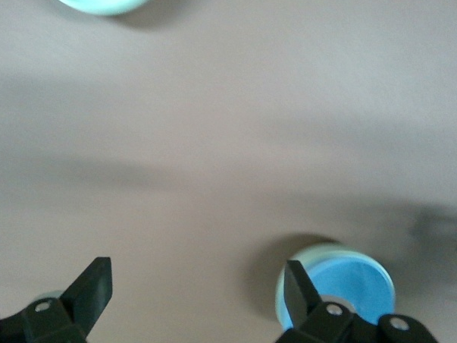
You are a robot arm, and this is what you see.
State the distance between the gripper fingertips and the blue bowl at (355,281). (Unit: inches)
10.3 in
